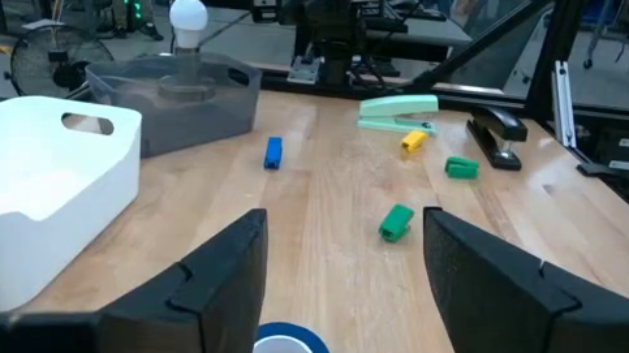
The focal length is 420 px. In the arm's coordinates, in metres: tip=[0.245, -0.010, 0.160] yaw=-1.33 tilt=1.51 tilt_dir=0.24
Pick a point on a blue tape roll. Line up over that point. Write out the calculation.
Blue tape roll: pixel (279, 328)
Spot straight below the gripper: below the image
Error right in the image: about -0.013 m
Error up in the image: about 0.099 m
Image right, in the arm's axes = (cos(yaw), sin(yaw)) = (cos(-1.33), sin(-1.33)) = (0.238, -0.971)
Image up, in the arm's axes = (-sin(yaw), cos(yaw)) = (0.971, 0.238)
Move = error right * image right + error up * image up = -0.013 * (0.238, -0.971) + 0.099 * (0.971, 0.238) = (0.093, 0.036) m
Goal = tip + move = (0.245, -0.010) + (0.093, 0.036) = (0.338, 0.026) m
Length of the move = sqrt(0.093^2 + 0.036^2) = 0.100 m
Already lined up (within 0.02 m)? 0.100 >= 0.02, so no
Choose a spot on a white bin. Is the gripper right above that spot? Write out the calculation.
White bin: pixel (9, 185)
Spot straight below the gripper: below the image
Error right in the image: about -0.283 m
Error up in the image: about 0.261 m
Image right, in the arm's axes = (cos(yaw), sin(yaw)) = (cos(-1.33), sin(-1.33)) = (0.238, -0.971)
Image up, in the arm's axes = (-sin(yaw), cos(yaw)) = (0.971, 0.238)
Move = error right * image right + error up * image up = -0.283 * (0.238, -0.971) + 0.261 * (0.971, 0.238) = (0.186, 0.337) m
Goal = tip + move = (0.245, -0.010) + (0.186, 0.337) = (0.431, 0.327) m
Length of the move = sqrt(0.186^2 + 0.337^2) = 0.385 m
Lined up (within 0.02 m)? 0.385 >= 0.02, so no
